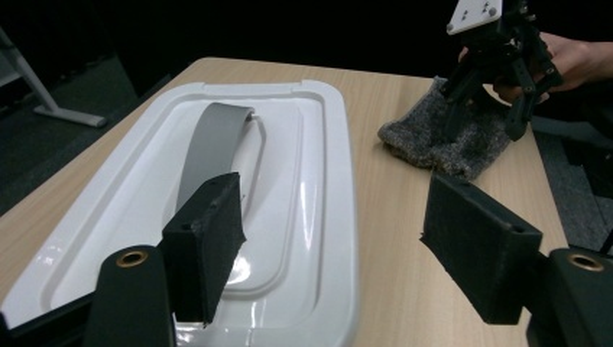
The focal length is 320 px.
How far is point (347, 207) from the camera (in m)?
0.18
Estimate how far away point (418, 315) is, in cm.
26.3
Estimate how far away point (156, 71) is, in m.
1.58
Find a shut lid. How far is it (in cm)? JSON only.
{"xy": [304, 180], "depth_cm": 20.5}
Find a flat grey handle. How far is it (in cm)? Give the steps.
Location: (213, 136)
Endpoints: (188, 150), (230, 165)
Span in pixels = √((230 − 188)² + (165 − 150)²) = 45 px
Actual span ≈ 2.5 cm
Depth = focal length × actual span ÷ span in pixels = 320 × 2.5 ÷ 45 = 17.8 cm
